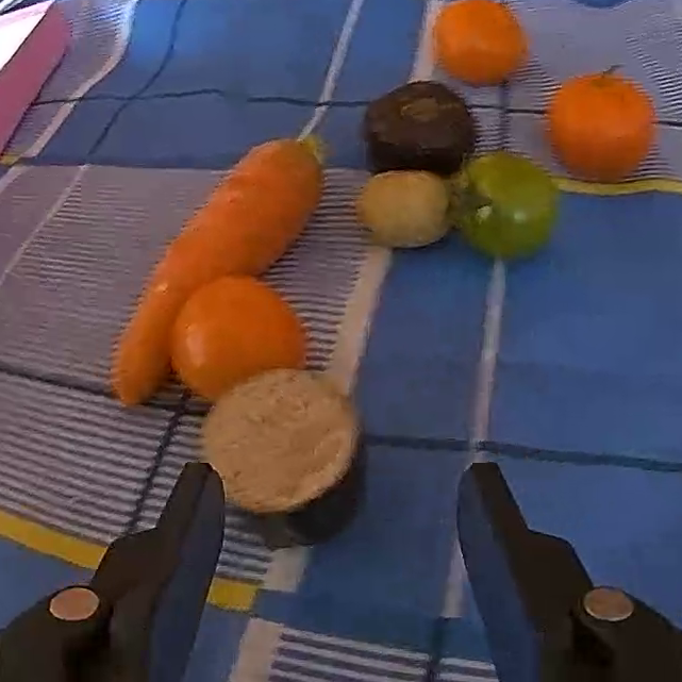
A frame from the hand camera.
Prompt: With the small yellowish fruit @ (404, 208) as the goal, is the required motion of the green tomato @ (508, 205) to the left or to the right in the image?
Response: left

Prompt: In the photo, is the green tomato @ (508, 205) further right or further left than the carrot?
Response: right

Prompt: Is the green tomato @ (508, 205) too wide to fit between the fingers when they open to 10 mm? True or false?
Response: True

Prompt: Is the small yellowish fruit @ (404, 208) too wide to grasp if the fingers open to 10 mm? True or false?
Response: True

